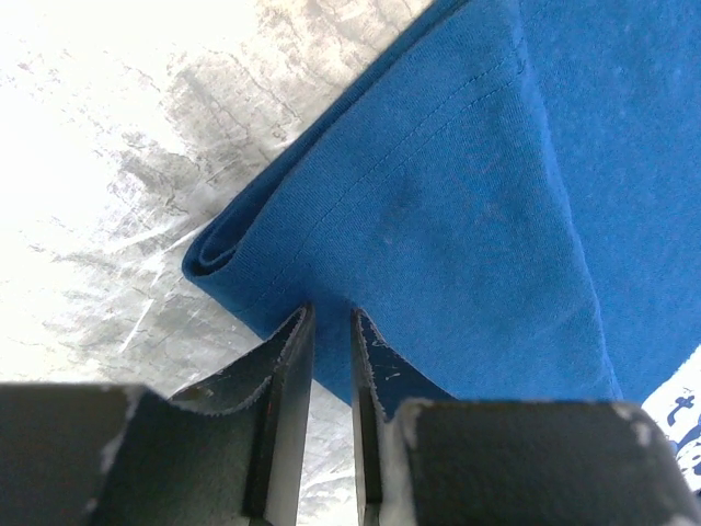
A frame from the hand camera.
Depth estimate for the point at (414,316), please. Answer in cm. 16.7
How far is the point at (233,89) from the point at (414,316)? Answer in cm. 10.2
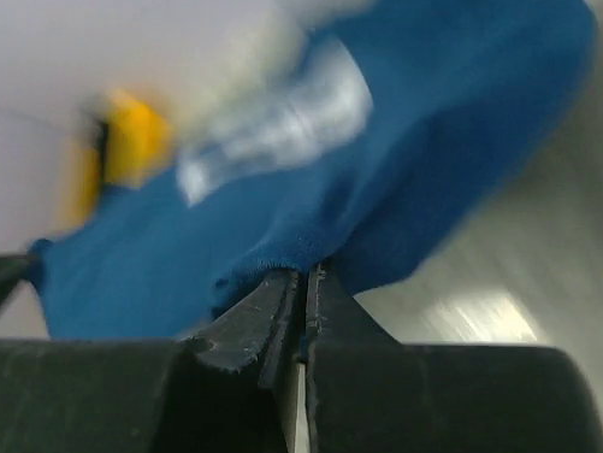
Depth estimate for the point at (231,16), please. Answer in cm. 64.1
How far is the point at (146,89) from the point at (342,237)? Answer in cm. 75.9
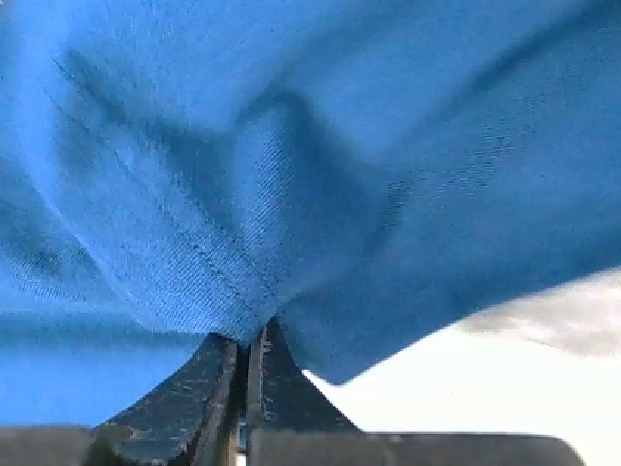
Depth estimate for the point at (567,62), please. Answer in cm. 14.1
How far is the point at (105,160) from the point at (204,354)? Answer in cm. 6.6
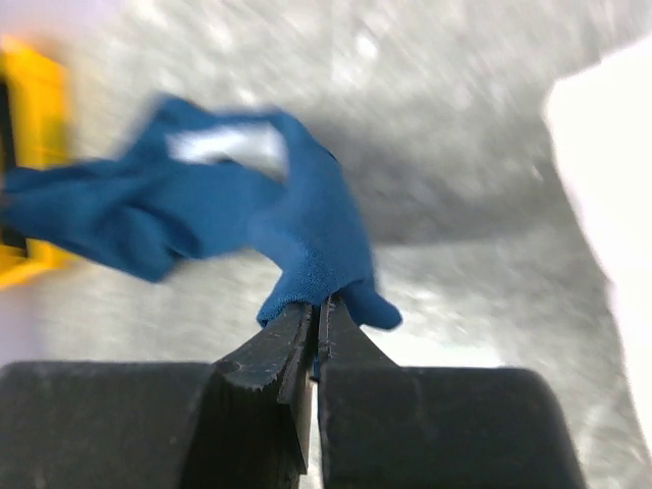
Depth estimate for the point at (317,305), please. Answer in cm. 12.1
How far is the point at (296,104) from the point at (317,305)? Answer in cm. 32.3
